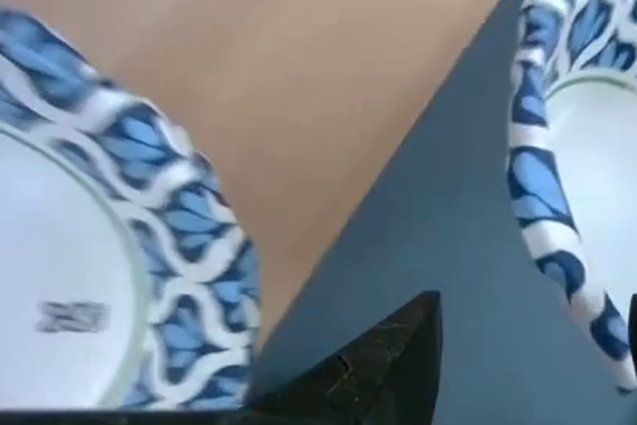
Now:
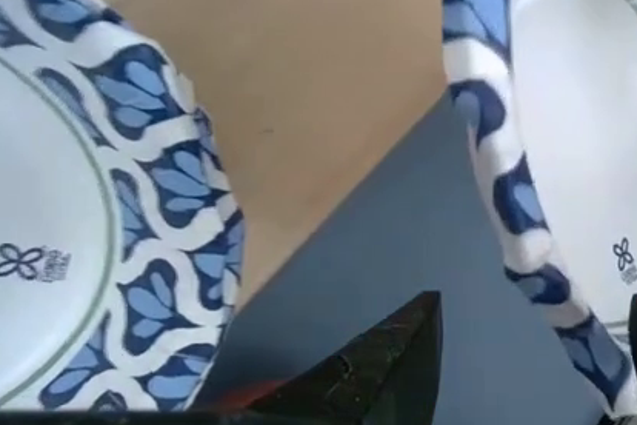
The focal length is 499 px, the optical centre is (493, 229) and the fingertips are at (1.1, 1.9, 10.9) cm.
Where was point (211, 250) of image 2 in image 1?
[226, 278]
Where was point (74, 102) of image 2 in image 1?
[88, 166]
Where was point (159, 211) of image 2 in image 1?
[176, 251]
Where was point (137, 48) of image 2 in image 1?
[133, 107]
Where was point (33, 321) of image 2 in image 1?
[85, 368]
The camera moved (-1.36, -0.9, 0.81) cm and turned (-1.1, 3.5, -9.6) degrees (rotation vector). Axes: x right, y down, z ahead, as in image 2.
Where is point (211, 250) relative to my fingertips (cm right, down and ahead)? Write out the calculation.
In image 1: (226, 278)
Lens distortion: small
Without the rotation = (226, 278) rotated by (1.1, -3.5, 9.6) degrees = (182, 221)
Disparity in x = 182 − 211 = -29 px
Pixels from centre = 182 − 493 = -311 px
Depth = (focal length × move right − pixels from centre × move ahead) / disparity = (499 × (-1.36) − (-311) × 0.81) / (-29) = (-678.64 − (-251.91)) / (-29) = -426.73 / (-29) = 14.7 cm
Right of the camera = (x − centre x) × depth / focal length = (211 − 493) × 14.7 / 499 = -8.3 cm
Down from the camera = (y − centre y) × depth / focal length = (250 − 229) × 14.7 / 499 = 0.6 cm
From the fingertips = (right, down, depth) − fingertips = (-8.3, 0.6, 14.7) − (1.1, 1.9, 10.9) = (-9.4, -1.3, 3.8) cm
Is that point where the fingertips would close? no
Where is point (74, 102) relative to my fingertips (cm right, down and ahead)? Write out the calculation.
In image 1: (88, 166)
Lens distortion: small
Without the rotation = (88, 166) rotated by (1.1, -3.5, 9.6) degrees = (51, 79)
Disparity in x = 51 − 74 = -23 px
Pixels from centre = 51 − 493 = -442 px
Depth = (focal length × move right − pixels from centre × move ahead) / disparity = (499 × (-1.36) − (-442) × 0.81) / (-23) = (-678.64 − (-358.02)) / (-23) = -320.62 / (-23) = 13.9 cm
Right of the camera = (x − centre x) × depth / focal length = (74 − 493) × 13.9 / 499 = -11.7 cm
Down from the camera = (y − centre y) × depth / focal length = (102 − 229) × 13.9 / 499 = -3.5 cm
From the fingertips = (right, down, depth) − fingertips = (-11.7, -3.5, 13.9) − (1.1, 1.9, 10.9) = (-12.8, -5.4, 3.0) cm
Is that point where the fingertips would close? no
